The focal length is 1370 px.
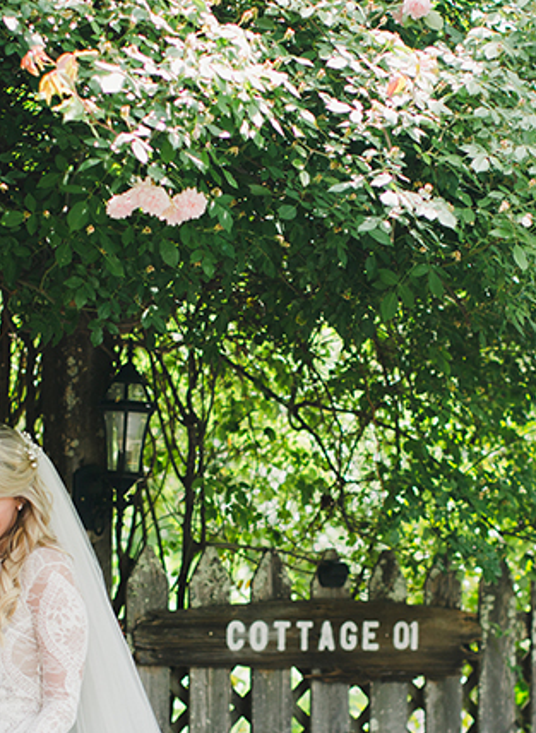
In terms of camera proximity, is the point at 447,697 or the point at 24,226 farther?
the point at 447,697

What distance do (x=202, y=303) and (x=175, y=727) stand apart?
61.0 inches

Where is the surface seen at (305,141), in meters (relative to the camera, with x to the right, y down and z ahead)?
(0.11, -0.65, 4.09)

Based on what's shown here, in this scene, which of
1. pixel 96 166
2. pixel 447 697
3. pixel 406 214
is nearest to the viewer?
pixel 96 166

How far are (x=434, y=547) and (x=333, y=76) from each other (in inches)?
83.4

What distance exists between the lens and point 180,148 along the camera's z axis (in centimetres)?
349

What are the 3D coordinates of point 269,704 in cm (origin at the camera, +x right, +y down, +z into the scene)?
(1, 120, 477)

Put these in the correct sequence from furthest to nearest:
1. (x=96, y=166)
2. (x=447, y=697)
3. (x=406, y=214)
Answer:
(x=447, y=697) > (x=406, y=214) > (x=96, y=166)

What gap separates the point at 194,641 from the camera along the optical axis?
4.67 metres

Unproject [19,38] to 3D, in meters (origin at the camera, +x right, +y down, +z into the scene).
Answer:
(-0.63, -0.82, 3.54)

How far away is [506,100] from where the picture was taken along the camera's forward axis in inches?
167

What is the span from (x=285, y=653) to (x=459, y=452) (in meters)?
1.12

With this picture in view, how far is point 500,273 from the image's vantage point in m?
4.12

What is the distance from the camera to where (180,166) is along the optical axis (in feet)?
11.6

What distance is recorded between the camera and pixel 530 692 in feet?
17.5

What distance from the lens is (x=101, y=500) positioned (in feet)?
16.9

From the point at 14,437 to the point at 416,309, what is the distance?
4.79ft

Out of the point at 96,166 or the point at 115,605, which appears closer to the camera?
the point at 96,166

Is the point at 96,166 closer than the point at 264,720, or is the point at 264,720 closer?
the point at 96,166

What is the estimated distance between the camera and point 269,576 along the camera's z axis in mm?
4852

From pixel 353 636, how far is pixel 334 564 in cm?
27

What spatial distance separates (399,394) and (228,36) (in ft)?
6.88

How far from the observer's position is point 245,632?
473 centimetres
